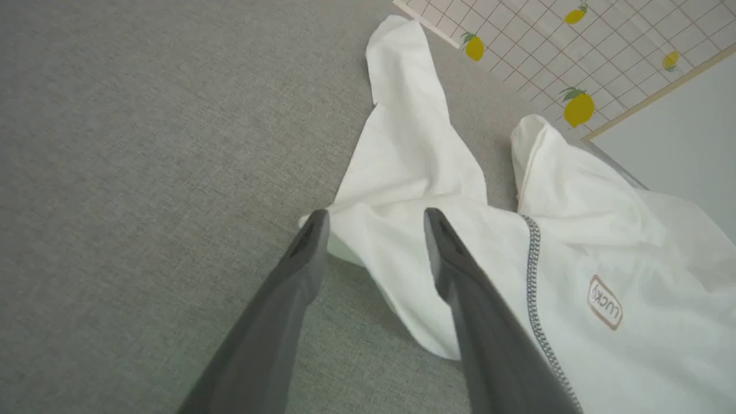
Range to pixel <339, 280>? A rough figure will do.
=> 15 cm
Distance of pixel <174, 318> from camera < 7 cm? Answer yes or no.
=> No
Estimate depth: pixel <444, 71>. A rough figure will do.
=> 28 cm
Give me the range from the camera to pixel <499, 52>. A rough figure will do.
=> 75 cm
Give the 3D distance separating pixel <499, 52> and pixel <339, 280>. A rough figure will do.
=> 83 cm
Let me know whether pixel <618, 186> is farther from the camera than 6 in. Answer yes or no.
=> Yes
